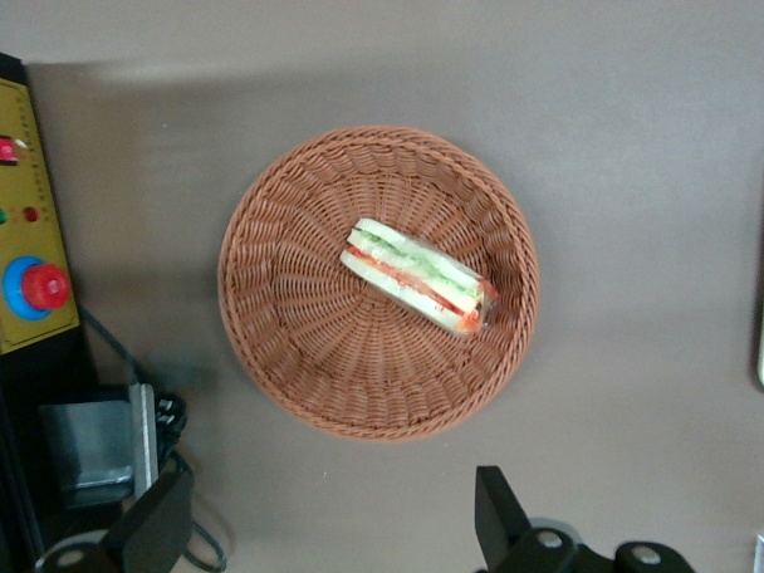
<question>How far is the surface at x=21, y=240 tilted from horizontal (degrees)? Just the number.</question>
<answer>87</answer>
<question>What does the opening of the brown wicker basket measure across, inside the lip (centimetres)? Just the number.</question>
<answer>27</answer>
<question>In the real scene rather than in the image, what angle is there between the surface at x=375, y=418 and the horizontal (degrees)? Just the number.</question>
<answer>57</answer>
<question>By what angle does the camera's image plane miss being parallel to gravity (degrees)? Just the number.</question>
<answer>78</answer>
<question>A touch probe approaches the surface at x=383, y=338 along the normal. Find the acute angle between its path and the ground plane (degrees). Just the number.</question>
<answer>87</answer>
